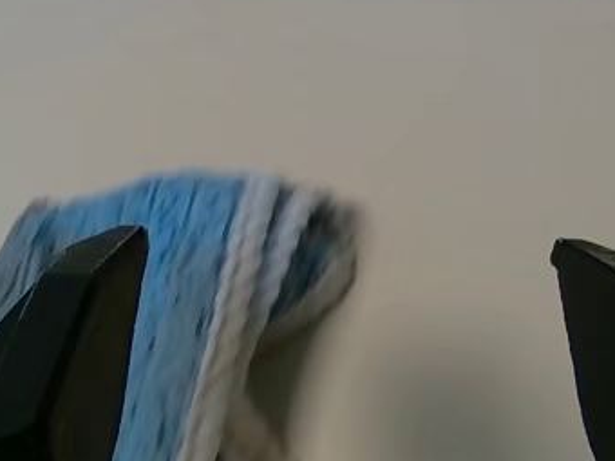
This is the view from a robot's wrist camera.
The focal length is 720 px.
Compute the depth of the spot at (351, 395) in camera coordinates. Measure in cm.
about 18.1 centimetres

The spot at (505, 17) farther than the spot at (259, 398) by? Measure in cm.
about 3.2 centimetres

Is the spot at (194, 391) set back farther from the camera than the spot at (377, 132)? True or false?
false

